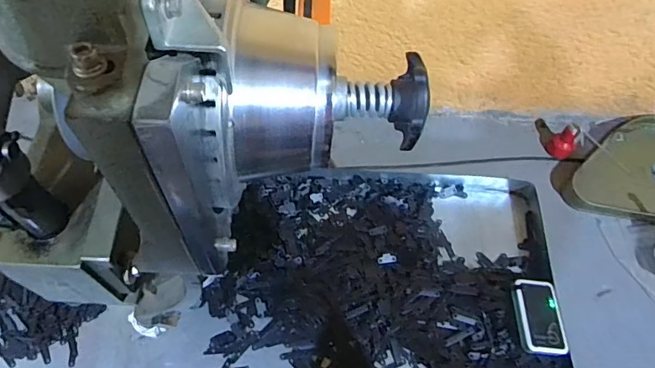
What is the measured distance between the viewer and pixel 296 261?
2.383ft

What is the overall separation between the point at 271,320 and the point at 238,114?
486mm

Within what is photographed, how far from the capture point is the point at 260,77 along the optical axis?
271mm

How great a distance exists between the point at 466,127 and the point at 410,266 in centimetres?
128.5

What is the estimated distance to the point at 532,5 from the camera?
1482 mm

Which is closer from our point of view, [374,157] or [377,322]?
[377,322]

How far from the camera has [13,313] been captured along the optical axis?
661 millimetres

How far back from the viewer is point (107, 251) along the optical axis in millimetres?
366

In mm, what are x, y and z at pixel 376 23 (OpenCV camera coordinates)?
(156, -519, 1518)

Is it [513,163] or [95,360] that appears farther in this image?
[513,163]

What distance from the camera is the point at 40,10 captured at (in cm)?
17.0

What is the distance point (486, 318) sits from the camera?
71.1cm

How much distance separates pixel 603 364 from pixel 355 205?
4.419ft

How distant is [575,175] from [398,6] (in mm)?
855

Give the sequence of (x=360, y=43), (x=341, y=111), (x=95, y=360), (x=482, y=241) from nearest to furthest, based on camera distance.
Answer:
(x=341, y=111) < (x=95, y=360) < (x=482, y=241) < (x=360, y=43)

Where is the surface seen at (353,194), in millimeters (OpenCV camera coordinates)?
(43, 16, 800)

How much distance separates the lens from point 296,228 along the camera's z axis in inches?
29.84

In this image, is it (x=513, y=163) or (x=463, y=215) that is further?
(x=513, y=163)

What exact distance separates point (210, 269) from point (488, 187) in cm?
58.9

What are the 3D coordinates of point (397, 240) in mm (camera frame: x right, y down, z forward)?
(107, 86, 749)

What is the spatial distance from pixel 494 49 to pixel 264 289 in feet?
4.232

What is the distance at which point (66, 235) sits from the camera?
37.8 centimetres

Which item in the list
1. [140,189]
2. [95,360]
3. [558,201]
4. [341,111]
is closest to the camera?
[140,189]
